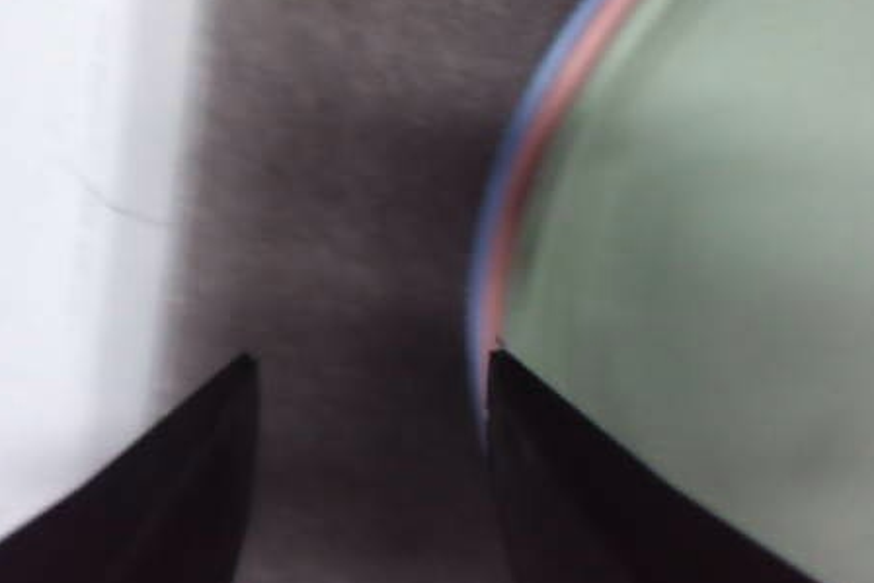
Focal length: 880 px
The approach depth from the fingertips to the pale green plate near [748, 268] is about 6.6 cm.
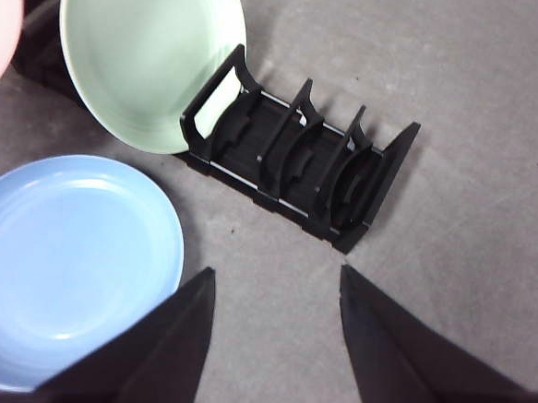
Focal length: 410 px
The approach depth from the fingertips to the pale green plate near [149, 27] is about 30.1 cm.
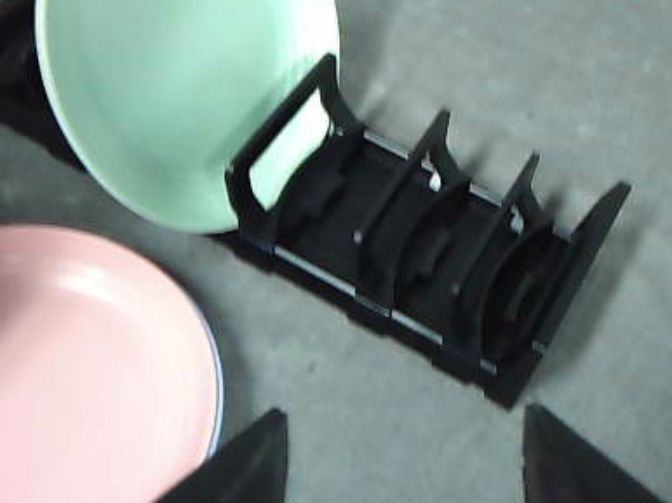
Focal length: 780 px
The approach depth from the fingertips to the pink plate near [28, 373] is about 25.6 cm.
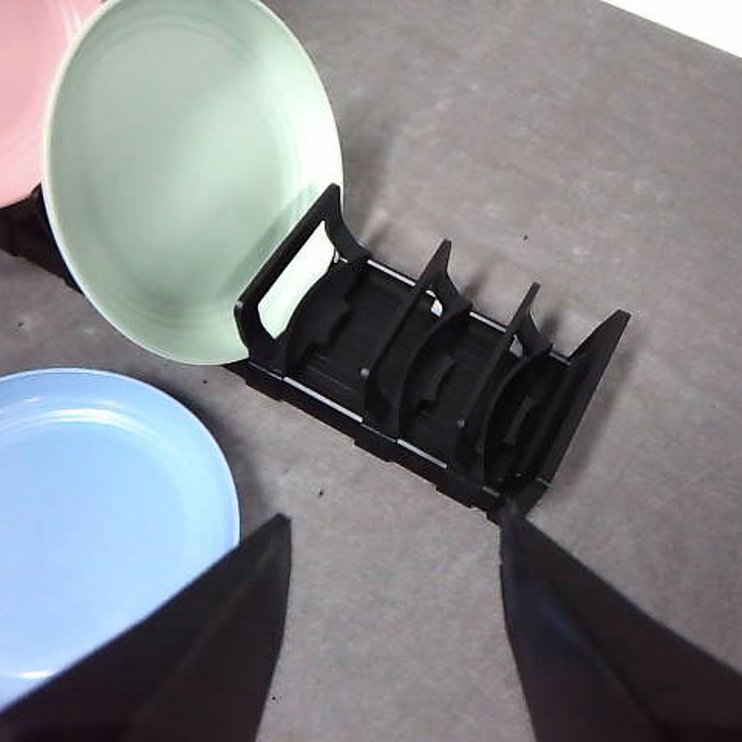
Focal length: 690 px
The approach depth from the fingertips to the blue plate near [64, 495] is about 23.2 cm.
